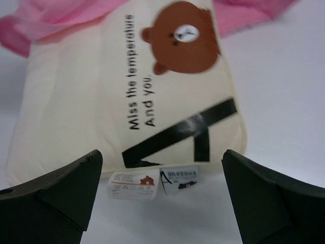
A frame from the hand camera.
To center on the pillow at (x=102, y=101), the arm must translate left.
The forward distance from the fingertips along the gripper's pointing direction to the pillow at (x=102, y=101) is 77mm.
